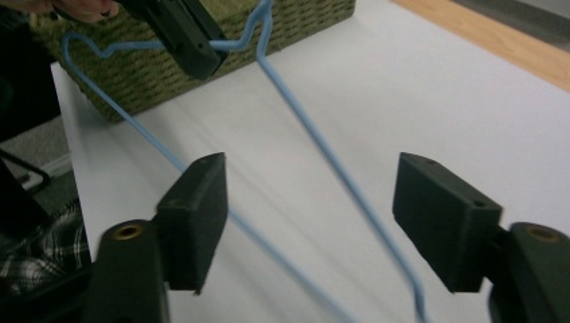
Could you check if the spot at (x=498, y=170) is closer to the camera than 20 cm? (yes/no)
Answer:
no
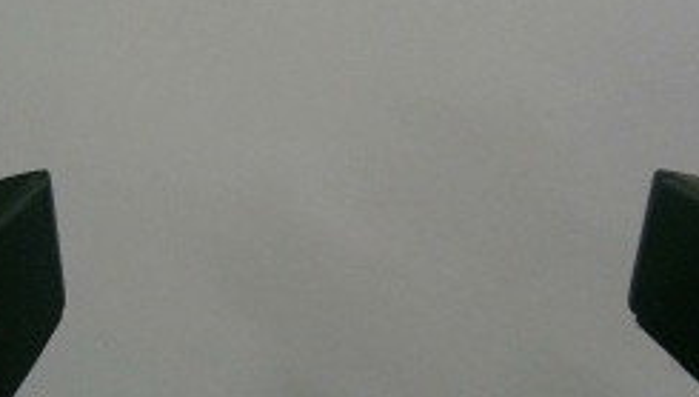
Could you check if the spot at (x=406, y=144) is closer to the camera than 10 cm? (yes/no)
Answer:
no
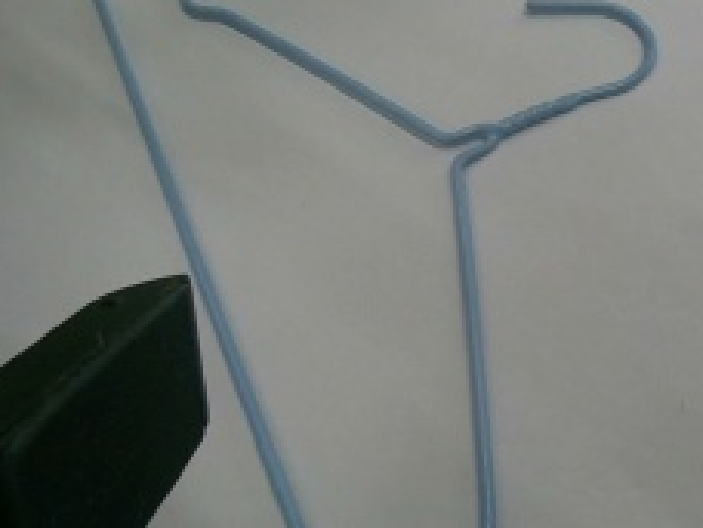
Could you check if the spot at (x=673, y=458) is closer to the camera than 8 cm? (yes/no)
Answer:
no
